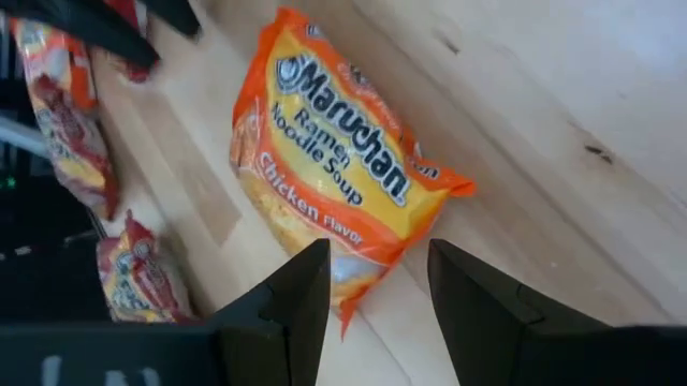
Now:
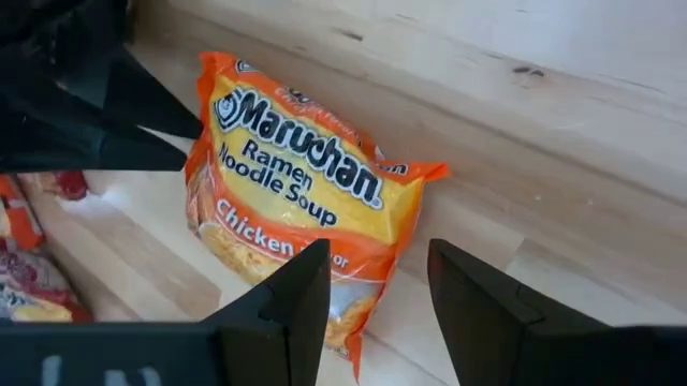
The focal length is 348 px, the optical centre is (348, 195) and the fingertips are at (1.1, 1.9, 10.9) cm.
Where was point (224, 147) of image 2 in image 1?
[278, 107]
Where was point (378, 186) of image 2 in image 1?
[405, 186]
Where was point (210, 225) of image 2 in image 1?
[250, 171]
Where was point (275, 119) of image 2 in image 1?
[330, 96]
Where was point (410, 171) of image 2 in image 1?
[440, 177]
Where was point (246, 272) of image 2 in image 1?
[270, 221]
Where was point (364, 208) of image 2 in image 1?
[388, 201]
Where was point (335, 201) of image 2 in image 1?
[365, 186]
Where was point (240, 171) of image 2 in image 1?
[288, 133]
